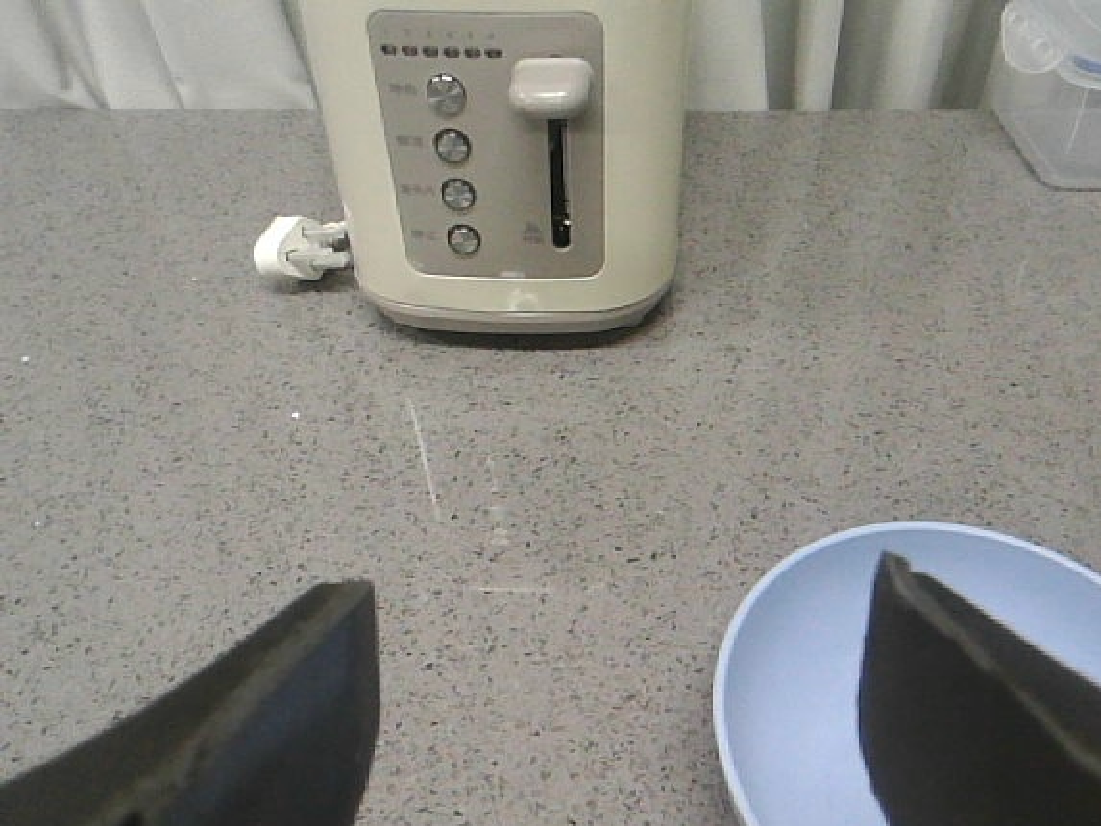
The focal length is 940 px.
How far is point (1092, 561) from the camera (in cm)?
34.8
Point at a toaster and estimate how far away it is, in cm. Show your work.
Location: (506, 135)
Opposite edges: (335, 166), (679, 166)
Size in the image = 679 - 335 = 344 px
True size ≈ 13.9 cm
Distance = focal length * true size / size in the image = 940 * 13.9 / 344 = 38.0 cm
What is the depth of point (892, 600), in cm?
10.6
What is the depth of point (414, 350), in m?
0.436
